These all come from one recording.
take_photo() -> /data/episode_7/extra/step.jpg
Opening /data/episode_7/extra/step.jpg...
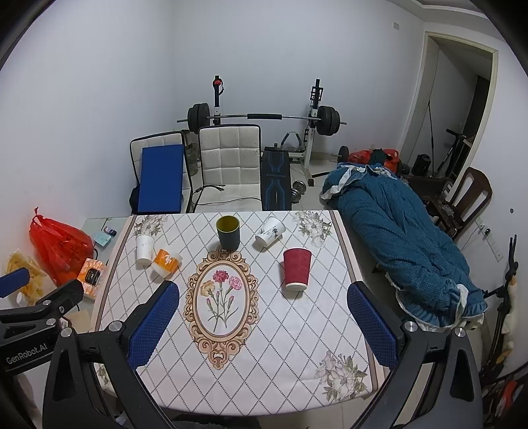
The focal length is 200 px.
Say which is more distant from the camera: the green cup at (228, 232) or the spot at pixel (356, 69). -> the spot at pixel (356, 69)
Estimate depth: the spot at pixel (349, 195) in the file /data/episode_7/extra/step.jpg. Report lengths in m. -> ~1.57 m
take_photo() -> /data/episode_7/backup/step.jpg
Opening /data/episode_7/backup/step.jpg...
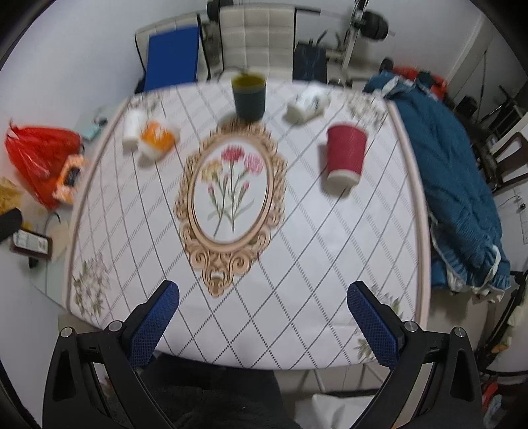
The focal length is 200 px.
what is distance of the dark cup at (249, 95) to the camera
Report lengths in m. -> ~0.34 m
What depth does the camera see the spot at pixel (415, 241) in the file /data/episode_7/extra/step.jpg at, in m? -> ~1.08 m
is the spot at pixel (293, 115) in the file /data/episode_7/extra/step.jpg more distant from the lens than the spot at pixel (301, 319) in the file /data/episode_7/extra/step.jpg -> yes
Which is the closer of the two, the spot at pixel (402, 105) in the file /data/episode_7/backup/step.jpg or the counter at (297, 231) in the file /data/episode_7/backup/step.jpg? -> the counter at (297, 231) in the file /data/episode_7/backup/step.jpg
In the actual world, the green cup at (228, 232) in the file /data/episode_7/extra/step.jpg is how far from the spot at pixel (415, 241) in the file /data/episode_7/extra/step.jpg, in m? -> ~1.25 m
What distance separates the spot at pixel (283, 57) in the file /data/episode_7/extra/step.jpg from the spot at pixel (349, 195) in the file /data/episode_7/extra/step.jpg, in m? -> ~1.52 m
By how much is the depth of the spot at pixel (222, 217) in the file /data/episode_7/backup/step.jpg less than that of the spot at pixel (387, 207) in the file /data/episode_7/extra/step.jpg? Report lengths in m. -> 1.01 m
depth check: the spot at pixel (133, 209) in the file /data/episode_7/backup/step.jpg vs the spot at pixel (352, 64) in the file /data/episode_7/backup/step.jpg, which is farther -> the spot at pixel (352, 64) in the file /data/episode_7/backup/step.jpg
